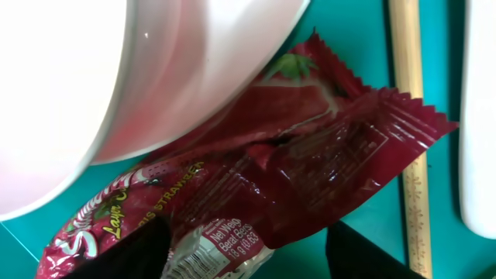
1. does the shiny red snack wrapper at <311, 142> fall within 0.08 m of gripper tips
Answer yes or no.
yes
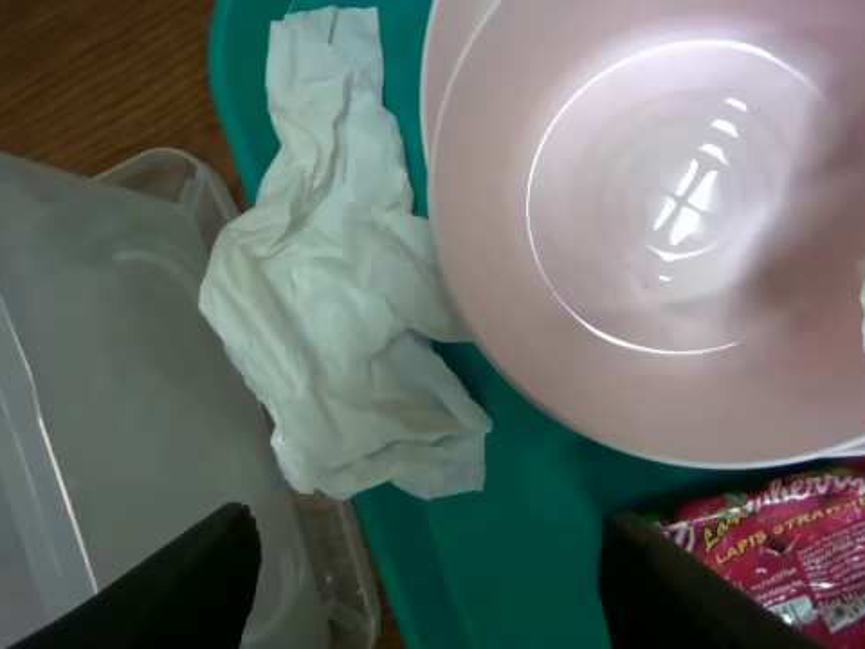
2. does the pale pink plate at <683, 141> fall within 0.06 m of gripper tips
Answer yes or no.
no
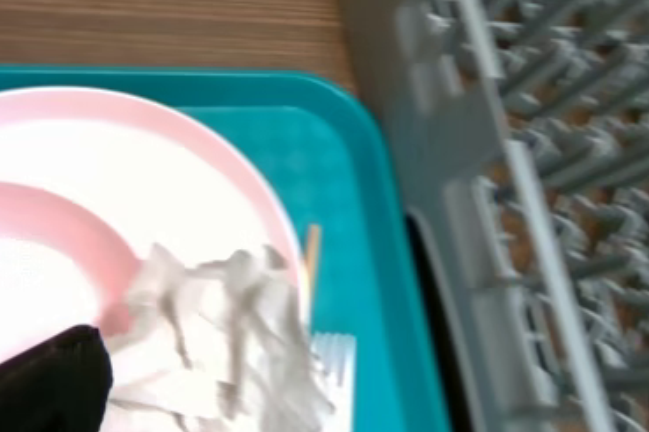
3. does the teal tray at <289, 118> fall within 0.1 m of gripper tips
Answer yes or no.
no
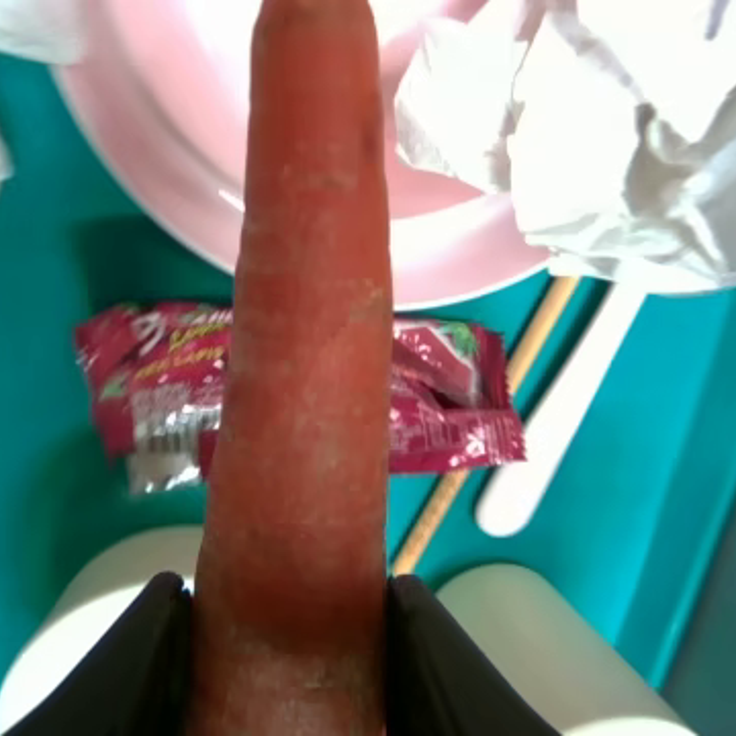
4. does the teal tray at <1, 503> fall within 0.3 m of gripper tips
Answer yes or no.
yes
